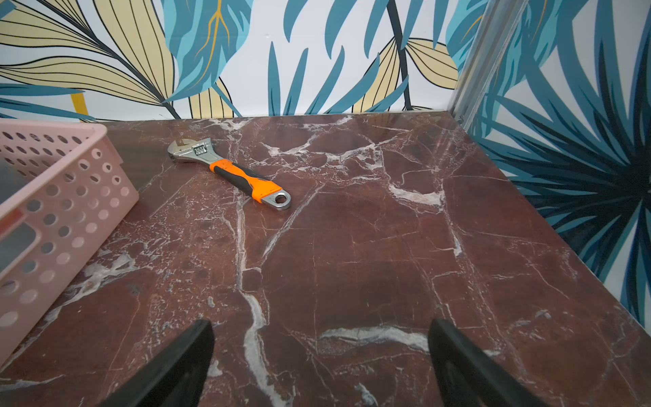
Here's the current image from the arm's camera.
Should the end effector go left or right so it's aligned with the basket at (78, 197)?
Left
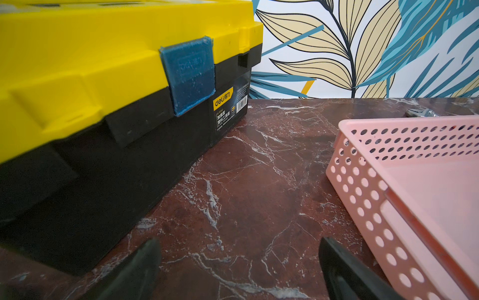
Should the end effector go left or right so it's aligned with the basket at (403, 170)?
Right
